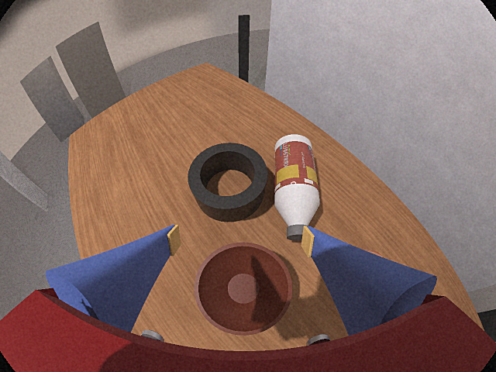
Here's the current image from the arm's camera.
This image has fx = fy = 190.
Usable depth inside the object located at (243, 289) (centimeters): 3.9 centimetres
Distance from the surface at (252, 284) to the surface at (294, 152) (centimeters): 18.9 centimetres
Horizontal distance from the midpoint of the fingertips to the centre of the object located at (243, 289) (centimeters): 3.4 centimetres
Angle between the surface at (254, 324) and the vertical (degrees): 32 deg
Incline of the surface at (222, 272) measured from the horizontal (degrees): 49 deg
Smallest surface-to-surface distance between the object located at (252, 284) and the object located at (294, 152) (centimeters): 3.0 centimetres
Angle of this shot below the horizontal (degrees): 59 deg
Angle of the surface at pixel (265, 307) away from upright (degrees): 39 deg
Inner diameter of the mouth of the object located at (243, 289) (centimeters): 9.9 centimetres
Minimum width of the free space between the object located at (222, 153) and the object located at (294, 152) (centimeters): 1.3 centimetres
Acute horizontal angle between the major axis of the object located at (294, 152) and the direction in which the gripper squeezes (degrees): 85 deg
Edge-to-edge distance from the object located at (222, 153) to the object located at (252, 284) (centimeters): 4.2 centimetres
